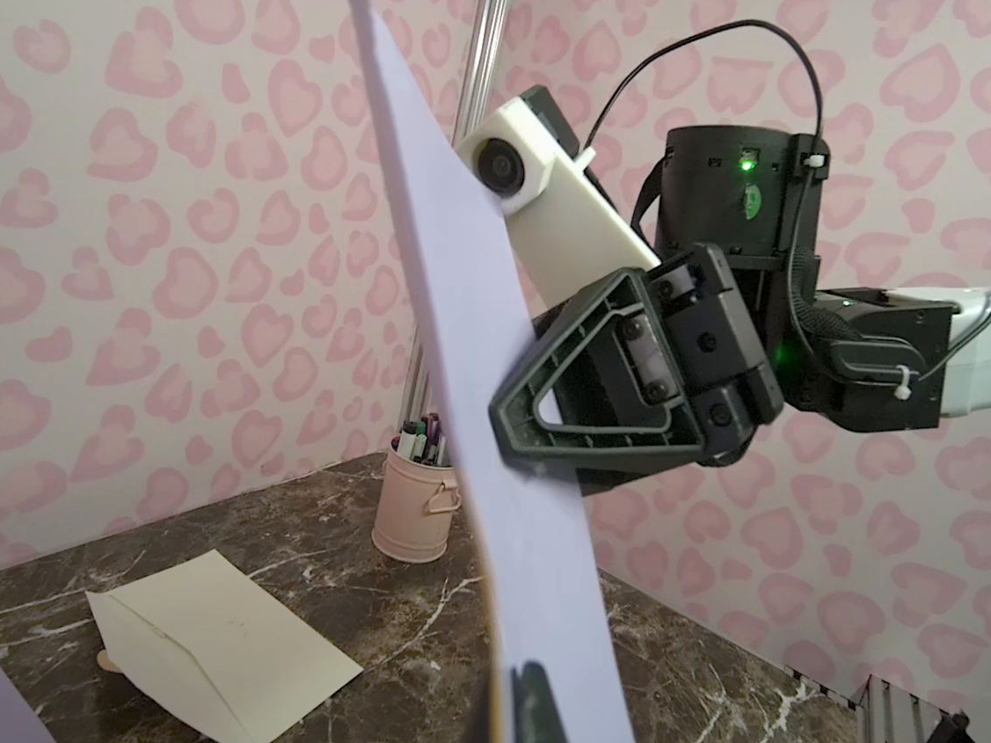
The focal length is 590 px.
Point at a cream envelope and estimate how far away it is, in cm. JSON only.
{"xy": [201, 636], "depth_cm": 51.2}
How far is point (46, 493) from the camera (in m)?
0.576
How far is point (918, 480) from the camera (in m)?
0.683
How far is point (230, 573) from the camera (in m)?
0.595
